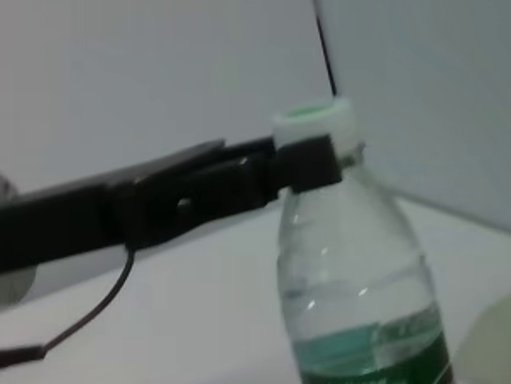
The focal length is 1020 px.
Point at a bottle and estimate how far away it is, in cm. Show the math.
Position in the image: (356, 281)
Edge pixels: (290, 337), (435, 304)
Size in the image = sqrt((435 - 290)^2 + (337 - 304)^2) = 149 px
Real size ≈ 5.7 cm
Distance = focal length * real size / size in the image = 1020 * 5.7 / 149 = 39.0 cm
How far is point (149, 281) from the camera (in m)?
0.74
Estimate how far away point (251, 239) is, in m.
0.79
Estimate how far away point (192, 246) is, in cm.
80.0
